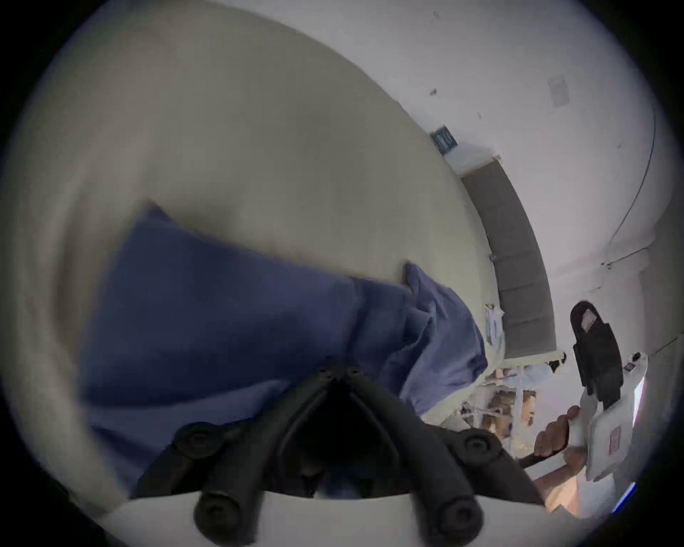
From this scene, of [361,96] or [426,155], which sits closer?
[361,96]

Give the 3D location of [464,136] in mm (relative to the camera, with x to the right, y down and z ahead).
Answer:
(713, -807, 865)

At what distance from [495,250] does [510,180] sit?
0.861m

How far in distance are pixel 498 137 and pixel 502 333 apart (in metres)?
1.124

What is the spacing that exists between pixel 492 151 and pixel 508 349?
1.174 metres

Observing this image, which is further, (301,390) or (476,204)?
(476,204)

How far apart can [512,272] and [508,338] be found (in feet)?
0.998

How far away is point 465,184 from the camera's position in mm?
995

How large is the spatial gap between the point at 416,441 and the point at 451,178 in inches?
36.29

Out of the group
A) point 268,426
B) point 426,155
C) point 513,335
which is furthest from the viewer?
point 513,335

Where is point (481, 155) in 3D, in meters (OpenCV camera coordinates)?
(0.893, -0.769, 0.953)

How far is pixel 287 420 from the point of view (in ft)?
0.187

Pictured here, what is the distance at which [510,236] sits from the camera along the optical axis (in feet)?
2.510

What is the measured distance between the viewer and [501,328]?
668 millimetres

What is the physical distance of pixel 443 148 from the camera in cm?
97.6

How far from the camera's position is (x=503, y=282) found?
75.5 cm

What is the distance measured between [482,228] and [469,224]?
308 mm

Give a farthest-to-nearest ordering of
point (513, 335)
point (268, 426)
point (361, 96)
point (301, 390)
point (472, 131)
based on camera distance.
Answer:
1. point (472, 131)
2. point (513, 335)
3. point (361, 96)
4. point (301, 390)
5. point (268, 426)

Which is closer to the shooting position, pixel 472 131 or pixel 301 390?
pixel 301 390

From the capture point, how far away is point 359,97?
0.286m

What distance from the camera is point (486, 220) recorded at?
34.22 inches

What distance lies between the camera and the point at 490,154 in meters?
0.920

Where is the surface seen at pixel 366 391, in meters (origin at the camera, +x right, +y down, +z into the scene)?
(0.010, 0.048, 0.073)
